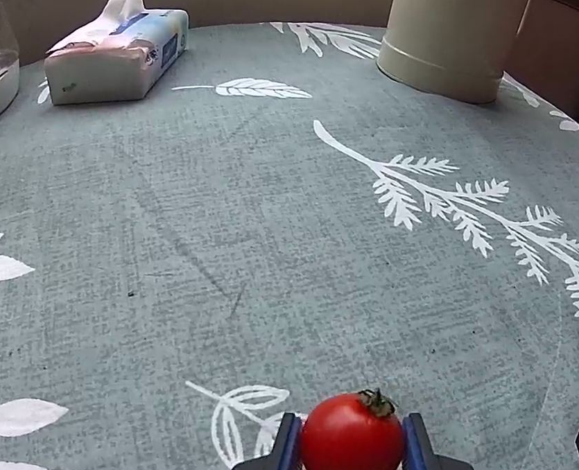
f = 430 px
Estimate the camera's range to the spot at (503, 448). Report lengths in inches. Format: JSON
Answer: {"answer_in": 4.9}
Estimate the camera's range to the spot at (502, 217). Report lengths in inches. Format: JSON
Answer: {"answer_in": 9.0}
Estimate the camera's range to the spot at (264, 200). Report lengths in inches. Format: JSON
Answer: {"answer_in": 8.7}
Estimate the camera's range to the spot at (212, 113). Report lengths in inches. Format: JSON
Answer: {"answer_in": 11.3}
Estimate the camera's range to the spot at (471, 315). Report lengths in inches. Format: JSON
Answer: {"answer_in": 6.7}
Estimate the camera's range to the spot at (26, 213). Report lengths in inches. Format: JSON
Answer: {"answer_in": 8.3}
